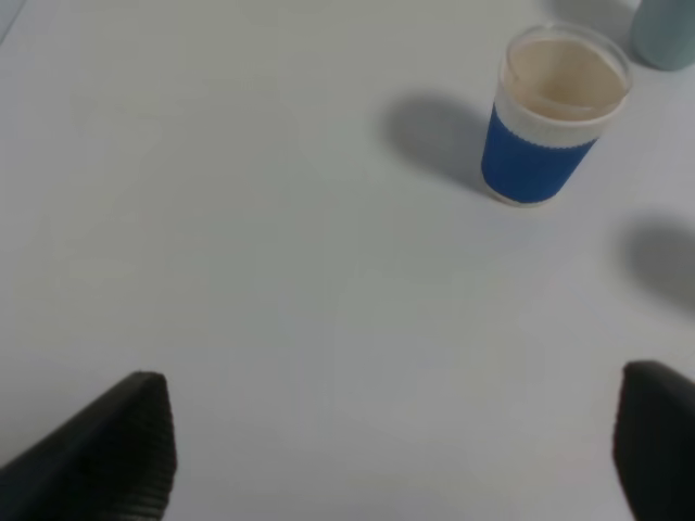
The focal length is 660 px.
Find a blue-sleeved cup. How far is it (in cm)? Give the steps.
Pixel: (566, 81)
Edge pixels: (519, 204), (583, 29)
Size in the image = √((583 - 519)² + (204 - 29)²) = 186 px
Physical size ≈ 10.8 cm
Depth = focal length · physical size / size in the image = 660 · 10.8 / 186 = 38.3 cm
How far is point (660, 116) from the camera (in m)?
0.484
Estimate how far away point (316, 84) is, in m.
0.486
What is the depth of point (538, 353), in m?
0.367
